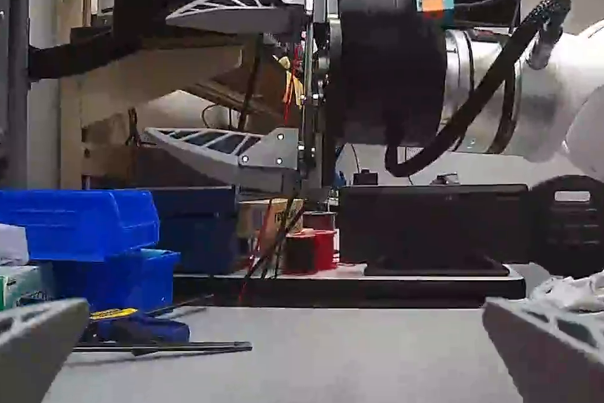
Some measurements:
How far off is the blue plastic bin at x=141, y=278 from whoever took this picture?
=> The depth is 71.2 cm.
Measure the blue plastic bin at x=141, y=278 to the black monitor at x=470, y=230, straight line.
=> Just about 55.0 cm.
